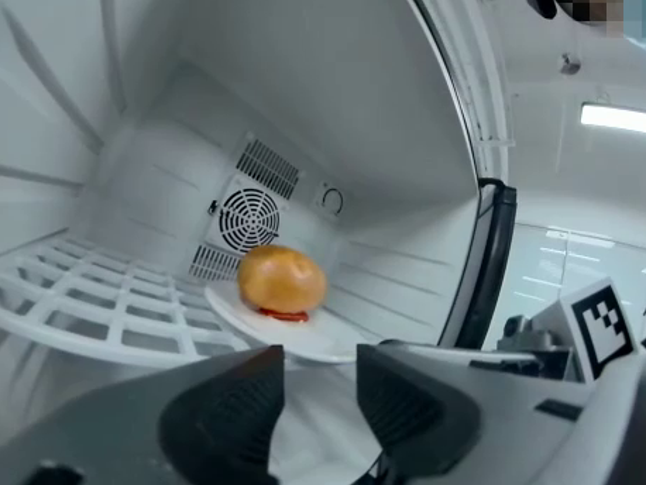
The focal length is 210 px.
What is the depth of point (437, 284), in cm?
25.1
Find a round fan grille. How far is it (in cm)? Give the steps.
Location: (250, 219)
Endpoints: (220, 229), (277, 207)
Apparent span = √((277 − 220)² + (229 − 207)²) = 61 px
True span ≈ 7.9 cm
Depth = focal length × true span ÷ apparent span = 210 × 7.9 ÷ 61 = 27.2 cm
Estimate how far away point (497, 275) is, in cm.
22.5
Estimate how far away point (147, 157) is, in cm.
17.2
